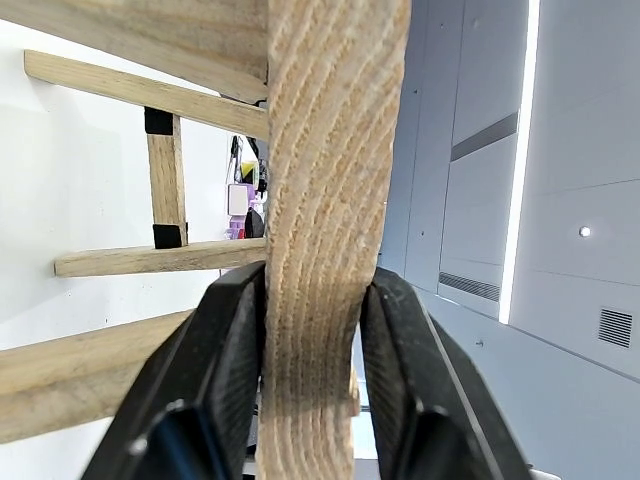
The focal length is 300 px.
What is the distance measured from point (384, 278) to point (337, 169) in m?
0.031

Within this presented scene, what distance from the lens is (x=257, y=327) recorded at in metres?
0.079

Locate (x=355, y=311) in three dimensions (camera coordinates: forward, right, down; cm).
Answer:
(8.0, 0.9, 1.5)

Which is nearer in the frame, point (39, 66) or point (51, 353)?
point (51, 353)

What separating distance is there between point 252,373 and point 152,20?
10.4 cm

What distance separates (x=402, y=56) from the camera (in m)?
0.072

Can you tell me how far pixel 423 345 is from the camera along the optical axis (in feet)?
0.199

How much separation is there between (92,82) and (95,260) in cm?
10.1

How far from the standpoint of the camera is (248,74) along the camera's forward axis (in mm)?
97

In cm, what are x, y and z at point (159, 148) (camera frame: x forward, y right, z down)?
(17.2, -9.1, -6.0)

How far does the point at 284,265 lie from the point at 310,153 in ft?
0.093

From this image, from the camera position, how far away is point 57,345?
0.115 m

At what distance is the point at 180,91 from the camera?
168 mm

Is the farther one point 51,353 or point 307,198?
point 51,353

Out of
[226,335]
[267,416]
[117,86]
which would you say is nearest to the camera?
[226,335]

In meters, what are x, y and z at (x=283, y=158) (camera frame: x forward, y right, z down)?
(0.073, -0.009, -0.024)

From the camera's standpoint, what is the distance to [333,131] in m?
0.074

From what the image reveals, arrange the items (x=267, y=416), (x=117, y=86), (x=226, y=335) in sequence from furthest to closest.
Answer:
(x=117, y=86) > (x=267, y=416) > (x=226, y=335)

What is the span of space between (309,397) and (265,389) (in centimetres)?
1.3

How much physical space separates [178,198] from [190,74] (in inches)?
3.38

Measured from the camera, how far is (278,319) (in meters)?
0.078

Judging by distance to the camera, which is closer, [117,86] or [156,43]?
[156,43]

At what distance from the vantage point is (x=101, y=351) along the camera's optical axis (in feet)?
0.364
